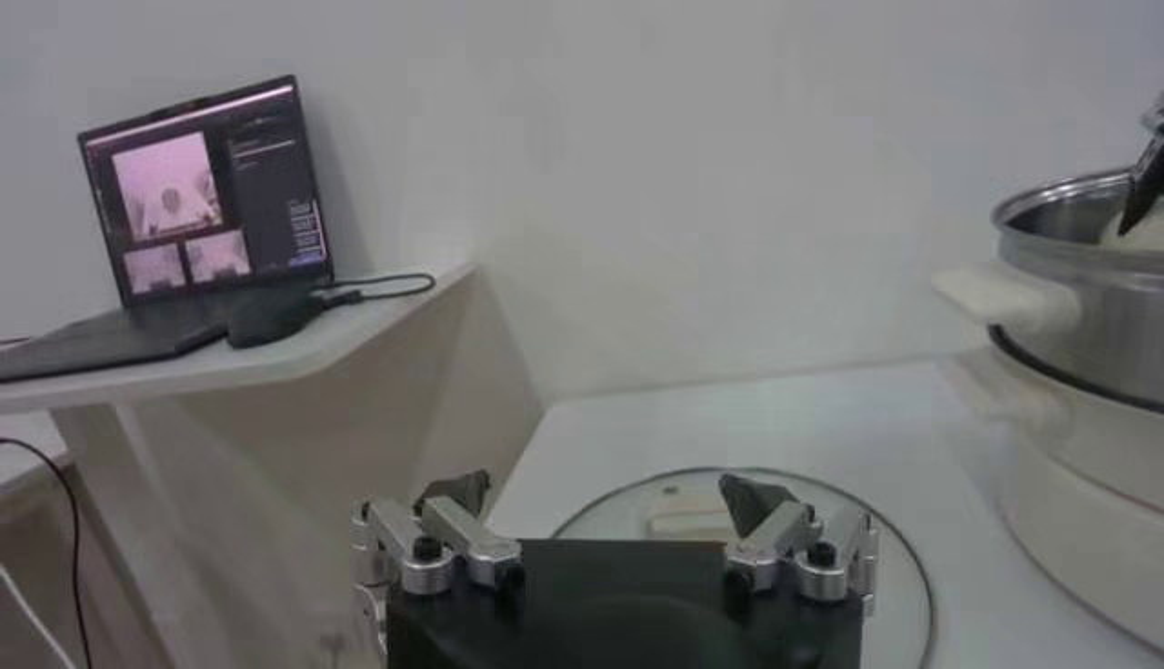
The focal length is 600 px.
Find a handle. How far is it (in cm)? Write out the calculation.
Pixel: (995, 293)
Opposite edges: (938, 274), (1075, 323)
Size in the image = √((1075 - 938)² + (323 - 274)²) = 145 px
True size ≈ 7.9 cm
Distance from the camera = focal length · true size / size in the image = 600 · 7.9 / 145 = 32.7 cm
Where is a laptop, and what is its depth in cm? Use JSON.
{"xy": [200, 169], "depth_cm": 78.1}
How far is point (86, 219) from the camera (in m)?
0.878
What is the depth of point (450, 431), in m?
0.861
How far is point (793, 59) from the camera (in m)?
0.628
